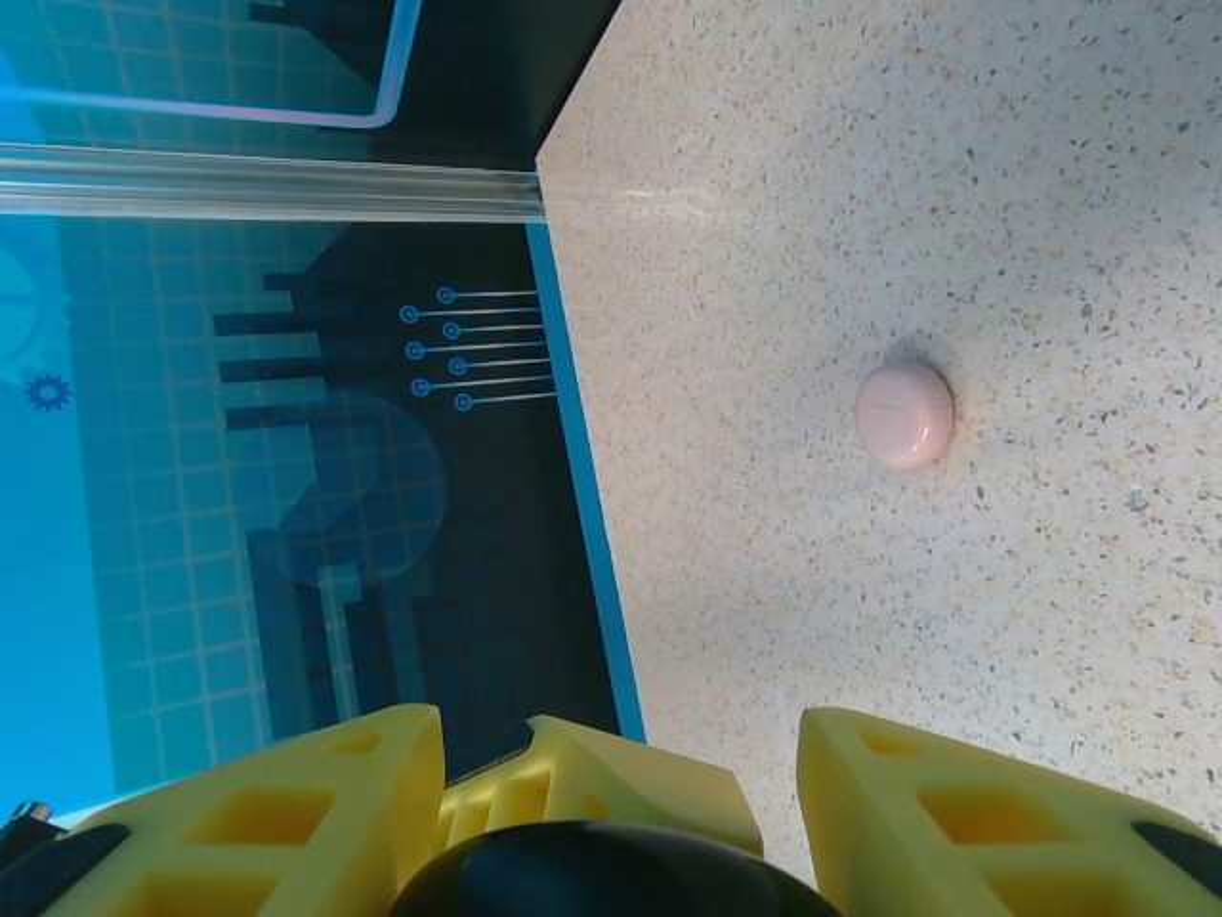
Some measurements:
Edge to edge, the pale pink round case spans 44 millimeters.
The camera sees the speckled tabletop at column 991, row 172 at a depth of 299 millimeters.
